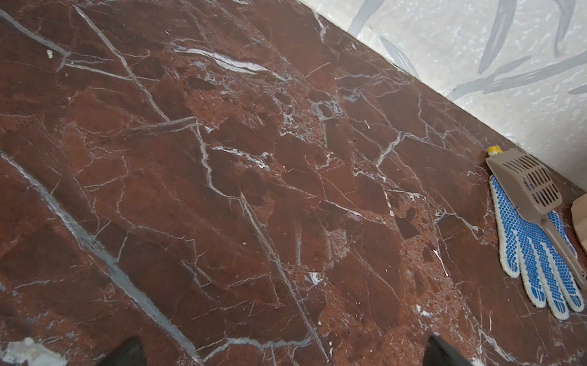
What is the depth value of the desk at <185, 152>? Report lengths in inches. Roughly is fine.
10 in
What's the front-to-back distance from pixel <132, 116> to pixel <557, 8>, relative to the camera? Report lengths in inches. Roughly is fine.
6 in
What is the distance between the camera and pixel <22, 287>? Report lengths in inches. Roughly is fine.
6 in
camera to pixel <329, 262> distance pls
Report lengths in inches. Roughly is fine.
10 in
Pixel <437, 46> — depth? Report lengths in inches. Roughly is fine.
19 in
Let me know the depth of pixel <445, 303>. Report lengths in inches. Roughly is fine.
11 in
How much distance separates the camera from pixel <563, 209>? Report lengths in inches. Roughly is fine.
19 in
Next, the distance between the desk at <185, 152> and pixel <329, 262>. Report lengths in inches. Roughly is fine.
6 in
